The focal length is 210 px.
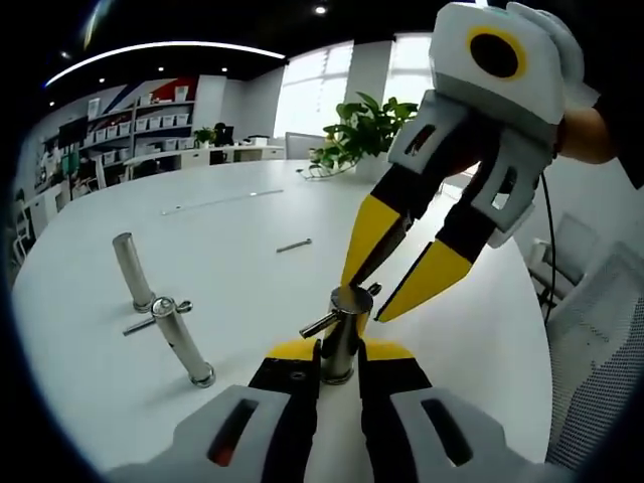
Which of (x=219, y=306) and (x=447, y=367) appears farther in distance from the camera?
(x=219, y=306)

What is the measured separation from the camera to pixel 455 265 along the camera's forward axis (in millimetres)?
79

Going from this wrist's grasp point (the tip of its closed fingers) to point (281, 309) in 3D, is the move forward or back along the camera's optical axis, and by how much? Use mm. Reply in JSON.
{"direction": "forward", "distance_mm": 48}

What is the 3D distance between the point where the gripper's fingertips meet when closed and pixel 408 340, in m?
0.066

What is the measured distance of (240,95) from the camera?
14.031 feet

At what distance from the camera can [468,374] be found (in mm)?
117

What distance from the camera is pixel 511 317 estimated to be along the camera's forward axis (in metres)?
0.176

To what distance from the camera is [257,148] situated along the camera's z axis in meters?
3.052

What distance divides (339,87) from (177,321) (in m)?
3.619

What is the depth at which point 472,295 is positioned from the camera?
0.699ft

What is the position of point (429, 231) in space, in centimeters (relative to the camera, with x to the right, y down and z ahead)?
(18.3, -2.5, 38.7)

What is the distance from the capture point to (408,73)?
190.6cm

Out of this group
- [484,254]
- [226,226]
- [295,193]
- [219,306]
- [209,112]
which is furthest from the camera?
[209,112]

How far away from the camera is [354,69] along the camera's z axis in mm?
2310

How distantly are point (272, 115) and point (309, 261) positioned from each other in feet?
15.850

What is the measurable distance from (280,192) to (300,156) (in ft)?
4.220

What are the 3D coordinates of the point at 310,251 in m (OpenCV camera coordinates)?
(-0.030, 0.008, 0.256)

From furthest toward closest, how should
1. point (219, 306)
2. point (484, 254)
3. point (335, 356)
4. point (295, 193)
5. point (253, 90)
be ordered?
1. point (253, 90)
2. point (295, 193)
3. point (484, 254)
4. point (219, 306)
5. point (335, 356)

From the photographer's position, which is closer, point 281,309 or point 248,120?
point 281,309

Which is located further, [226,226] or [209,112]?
[209,112]

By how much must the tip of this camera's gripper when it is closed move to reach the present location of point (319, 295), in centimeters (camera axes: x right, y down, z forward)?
(-1.7, -1.3, 7.1)

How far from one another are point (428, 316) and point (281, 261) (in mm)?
160

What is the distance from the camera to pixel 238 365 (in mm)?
110

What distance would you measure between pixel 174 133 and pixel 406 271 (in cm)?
555.6

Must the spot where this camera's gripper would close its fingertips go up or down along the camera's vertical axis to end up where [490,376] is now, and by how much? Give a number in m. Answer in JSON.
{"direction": "down", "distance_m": 0.047}

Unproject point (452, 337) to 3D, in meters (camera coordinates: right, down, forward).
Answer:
(0.102, 0.081, 0.153)
